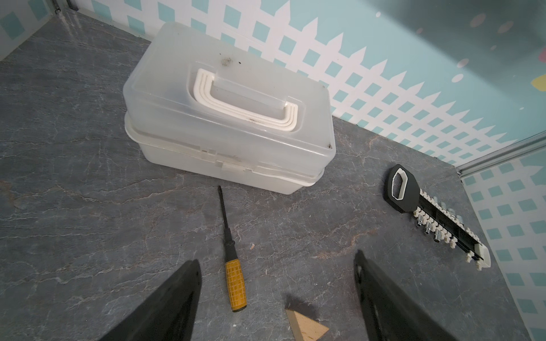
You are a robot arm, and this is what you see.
Along the camera's viewing axis, the yellow-handled screwdriver at 233,280 is 24.5 cm out.
In this photo, of the spot at pixel 363,97 and the tan prism at 306,326, the more distant one is the spot at pixel 363,97.
The range from the camera to the spot at pixel 72,267 is 20.8 cm.
The camera depth at the spot at pixel 328,313 is 29.4 cm.
In camera coordinates, the spot at pixel 53,215 has a depth of 21.9 cm.
Of the spot at pixel 234,113 and the spot at pixel 359,120, the one sitting further away is the spot at pixel 359,120.
